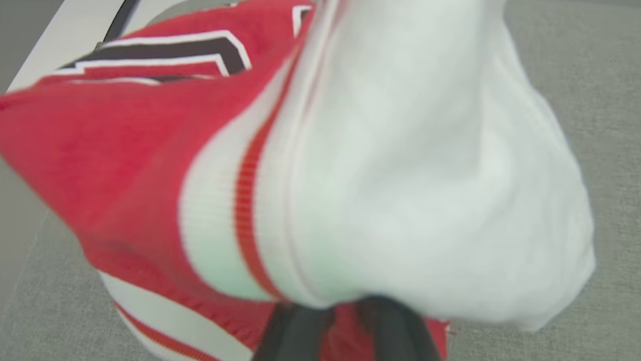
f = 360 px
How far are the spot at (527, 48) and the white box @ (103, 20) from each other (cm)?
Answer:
About 61.8 centimeters apart.
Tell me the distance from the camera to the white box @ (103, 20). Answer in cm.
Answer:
Roughly 59.0 centimeters.
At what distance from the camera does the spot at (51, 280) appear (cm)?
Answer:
Depth: 21.2 centimeters.
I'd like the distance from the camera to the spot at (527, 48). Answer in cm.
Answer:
Looks like 24.3 centimeters.
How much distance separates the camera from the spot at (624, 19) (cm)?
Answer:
25.5 centimeters, roughly.
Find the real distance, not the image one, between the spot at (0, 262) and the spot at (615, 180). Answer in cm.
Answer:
Estimated: 84.2 centimeters.
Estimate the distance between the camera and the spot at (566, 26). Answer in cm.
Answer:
I'd say 25.3 centimeters.
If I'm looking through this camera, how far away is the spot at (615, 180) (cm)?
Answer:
Somewhere near 19.1 centimeters.
